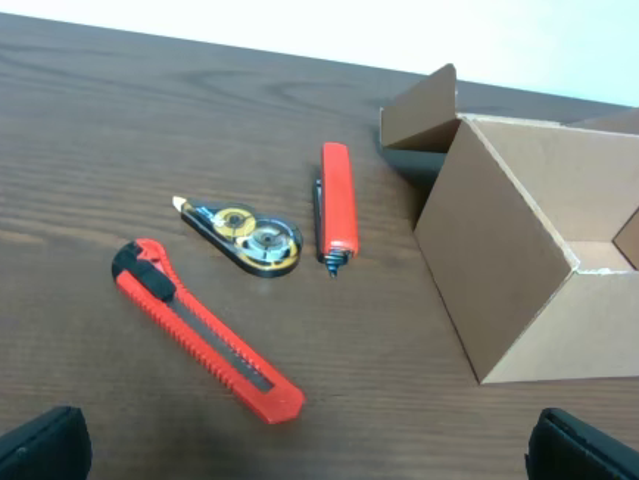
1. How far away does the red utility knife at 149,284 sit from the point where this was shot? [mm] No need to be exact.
272 mm.
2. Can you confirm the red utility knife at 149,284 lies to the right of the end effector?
No.
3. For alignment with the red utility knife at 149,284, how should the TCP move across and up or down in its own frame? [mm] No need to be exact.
Left: 89 mm / down: 57 mm.
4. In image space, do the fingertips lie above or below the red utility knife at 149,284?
Below.
